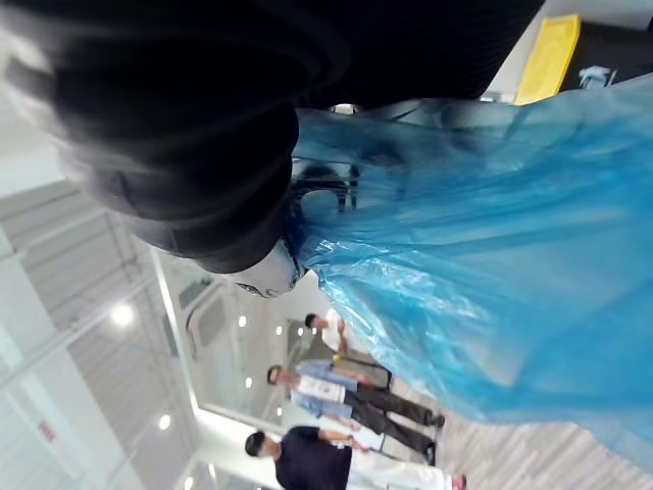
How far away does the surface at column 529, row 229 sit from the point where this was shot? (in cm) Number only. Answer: 9
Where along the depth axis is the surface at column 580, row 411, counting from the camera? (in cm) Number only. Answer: 15
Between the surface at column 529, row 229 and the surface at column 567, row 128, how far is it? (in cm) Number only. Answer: 3
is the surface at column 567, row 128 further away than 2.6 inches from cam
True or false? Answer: true
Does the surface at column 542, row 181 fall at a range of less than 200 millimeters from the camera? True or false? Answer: true
